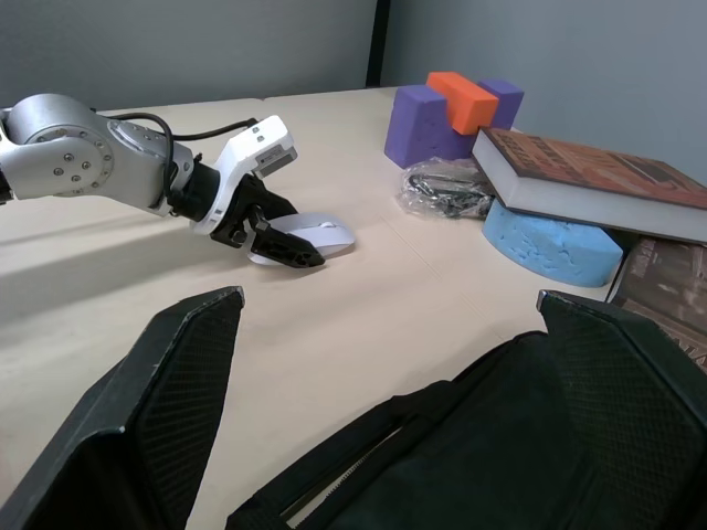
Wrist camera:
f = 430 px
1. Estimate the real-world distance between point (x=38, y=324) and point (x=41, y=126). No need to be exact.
14cm
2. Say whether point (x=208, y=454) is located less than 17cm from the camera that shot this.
yes
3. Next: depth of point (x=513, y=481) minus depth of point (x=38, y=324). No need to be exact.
-6cm
